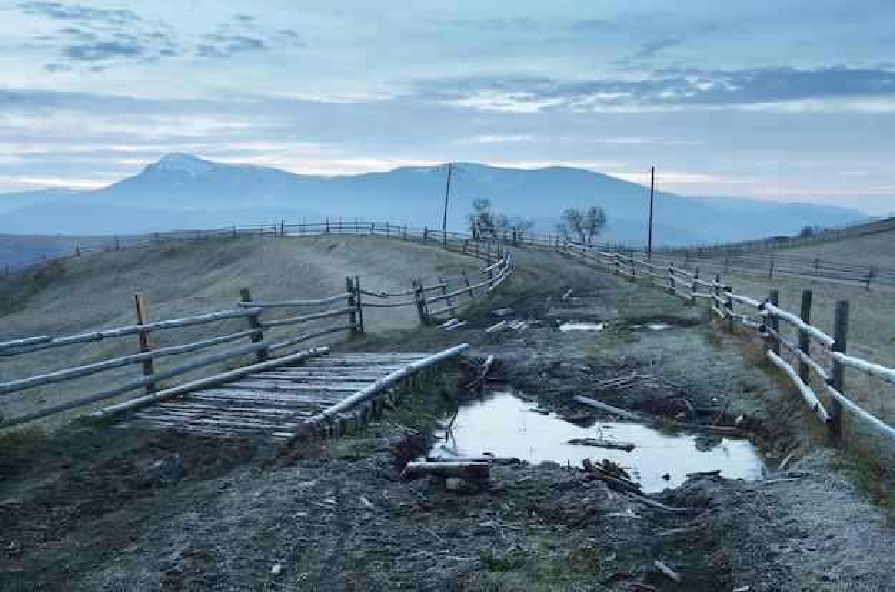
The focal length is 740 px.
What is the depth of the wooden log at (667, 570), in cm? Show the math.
Opposite edges: (654, 561), (680, 581)
Actual span ≈ 23.6 cm
Span in the image = √((680 − 654)² + (581 − 561)²) = 33 px
Distance from the camera = focal length × actual span / span in the image = 740 × 23.6 / 33 = 529.2 cm
